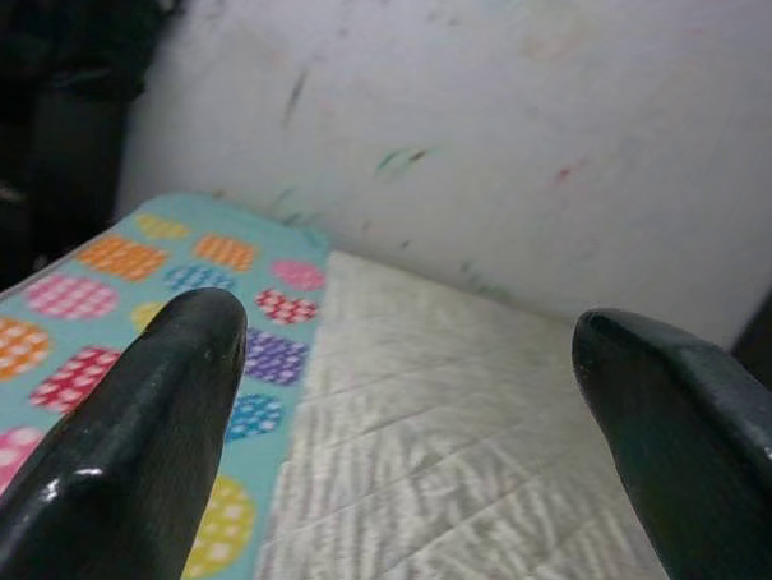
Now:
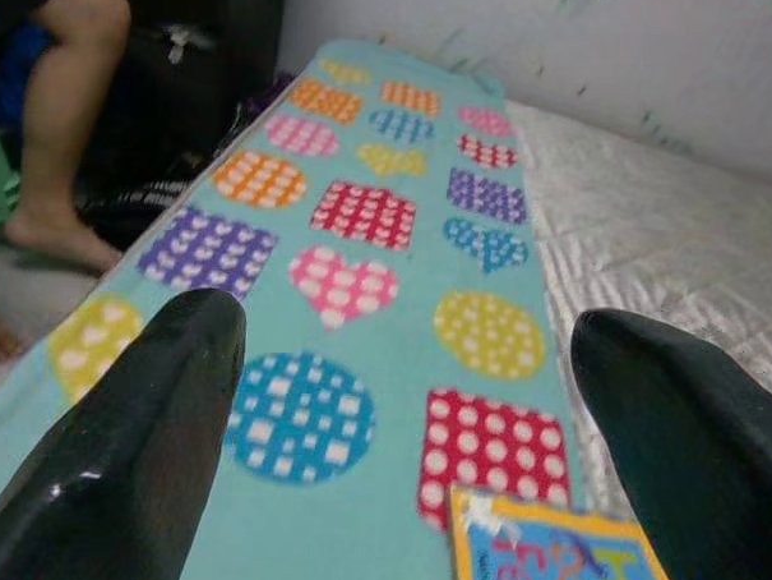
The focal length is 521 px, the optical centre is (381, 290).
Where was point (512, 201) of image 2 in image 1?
[291, 360]
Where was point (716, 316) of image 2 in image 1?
[471, 477]
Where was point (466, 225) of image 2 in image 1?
hidden
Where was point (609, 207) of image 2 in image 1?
[399, 361]
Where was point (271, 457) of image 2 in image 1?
out of view
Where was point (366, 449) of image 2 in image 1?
out of view
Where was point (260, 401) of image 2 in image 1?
out of view
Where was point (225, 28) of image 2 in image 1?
[32, 185]
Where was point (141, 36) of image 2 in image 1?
out of view
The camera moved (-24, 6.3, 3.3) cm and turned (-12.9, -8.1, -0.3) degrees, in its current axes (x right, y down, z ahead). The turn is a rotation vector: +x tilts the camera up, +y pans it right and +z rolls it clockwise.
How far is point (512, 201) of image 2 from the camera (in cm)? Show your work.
In image 1: (291, 360)
Lens distortion: small
Without the rotation = (291, 360) rotated by (12.9, 8.1, 0.3) degrees = (366, 242)
Shift in x = 366 - 512 = -146 px
Pixels from centre = 366 - 381 = -15 px
Depth = (focal length · move right - pixels from centre · move ahead) / shift = (521 · (-24) - (-15) · 3.3) / (-146) = (-12504 - (-49.5)) / (-146) = -12454.5 / (-146) = 85.3 cm
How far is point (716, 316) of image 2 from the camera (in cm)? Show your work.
In image 1: (471, 477)
Lens distortion: small
Without the rotation = (471, 477) rotated by (12.9, 8.1, 0.3) degrees = (542, 357)
Shift in x = 542 - 716 = -174 px
Pixels from centre = 542 - 381 = 161 px
Depth = (focal length · move right - pixels from centre · move ahead) / shift = (521 · (-24) - 161 · 3.3) / (-174) = (-12504 - 531.3) / (-174) = -13035.3 / (-174) = 74.9 cm
